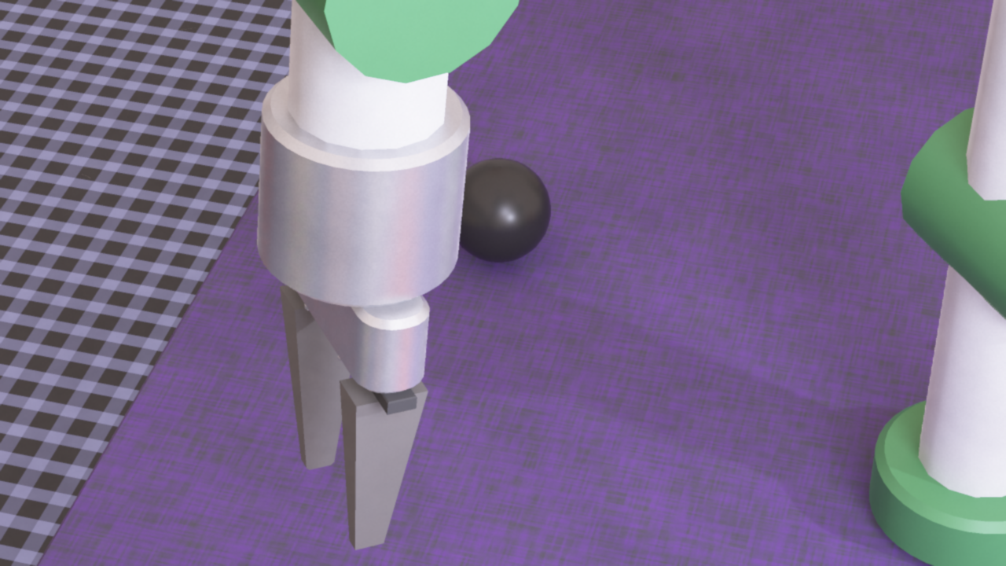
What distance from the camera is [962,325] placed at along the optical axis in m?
1.06

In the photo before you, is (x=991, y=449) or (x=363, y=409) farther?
(x=991, y=449)

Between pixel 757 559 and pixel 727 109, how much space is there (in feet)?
1.23

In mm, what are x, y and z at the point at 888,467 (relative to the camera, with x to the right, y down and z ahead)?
(183, 87, 1130)

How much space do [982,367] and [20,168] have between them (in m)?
1.74

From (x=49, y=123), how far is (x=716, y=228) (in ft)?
4.97

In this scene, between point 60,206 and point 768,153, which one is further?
point 60,206

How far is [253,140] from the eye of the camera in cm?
267.9

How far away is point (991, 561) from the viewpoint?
111.3cm

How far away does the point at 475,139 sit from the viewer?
1.40 meters

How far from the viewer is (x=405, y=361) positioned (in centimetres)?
86.0

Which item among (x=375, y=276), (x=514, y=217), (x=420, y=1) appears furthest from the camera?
(x=514, y=217)

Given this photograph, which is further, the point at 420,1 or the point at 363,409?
the point at 363,409

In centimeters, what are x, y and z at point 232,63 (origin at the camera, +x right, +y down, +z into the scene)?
(-31.8, -25.8, 280.0)

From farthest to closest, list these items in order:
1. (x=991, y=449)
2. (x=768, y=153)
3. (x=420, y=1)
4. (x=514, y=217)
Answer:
(x=768, y=153)
(x=514, y=217)
(x=991, y=449)
(x=420, y=1)

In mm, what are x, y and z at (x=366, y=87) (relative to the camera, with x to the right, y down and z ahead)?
(-46, -66, 809)

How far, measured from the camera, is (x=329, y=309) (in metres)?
0.88

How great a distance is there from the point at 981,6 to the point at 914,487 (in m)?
0.49

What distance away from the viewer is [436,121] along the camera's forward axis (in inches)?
32.89

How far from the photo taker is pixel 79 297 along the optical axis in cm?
245.8

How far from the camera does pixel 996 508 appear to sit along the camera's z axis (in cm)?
110.9

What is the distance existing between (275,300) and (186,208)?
1323 mm

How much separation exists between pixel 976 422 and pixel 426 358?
0.30 meters
